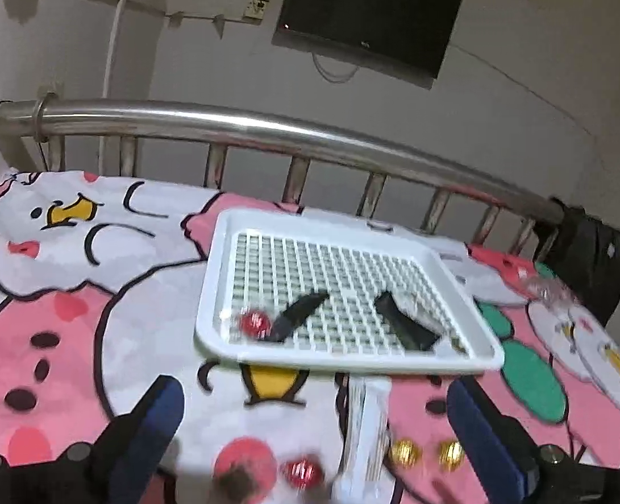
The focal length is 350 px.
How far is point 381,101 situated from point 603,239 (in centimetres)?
114.1

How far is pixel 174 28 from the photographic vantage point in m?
1.203

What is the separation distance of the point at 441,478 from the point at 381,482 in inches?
2.25

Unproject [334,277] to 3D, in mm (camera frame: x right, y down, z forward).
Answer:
(30, 31, 423)

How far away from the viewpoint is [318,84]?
1453 mm

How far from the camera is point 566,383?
1.199ft

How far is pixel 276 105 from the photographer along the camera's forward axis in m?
1.481

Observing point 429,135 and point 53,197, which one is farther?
point 429,135

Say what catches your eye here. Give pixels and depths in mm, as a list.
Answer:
- white slotted tray (479,348): 358 mm
- white packet (365,445): 238 mm
- steel bed rail (263,123): 506 mm
- gold-ended snack bar (413,325): 330 mm
- red foil candy (254,323): 295 mm

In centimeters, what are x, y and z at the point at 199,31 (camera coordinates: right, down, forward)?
(-47.0, -96.0, 123.6)

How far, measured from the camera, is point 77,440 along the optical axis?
174 millimetres

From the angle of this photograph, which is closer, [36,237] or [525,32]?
[36,237]

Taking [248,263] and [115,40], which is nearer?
[248,263]

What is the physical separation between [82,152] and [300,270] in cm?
84.8

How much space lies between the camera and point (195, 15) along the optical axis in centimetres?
118.6

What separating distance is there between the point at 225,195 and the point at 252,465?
16.11 inches

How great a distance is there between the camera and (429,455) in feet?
0.810

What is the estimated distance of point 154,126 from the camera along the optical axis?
0.467 metres
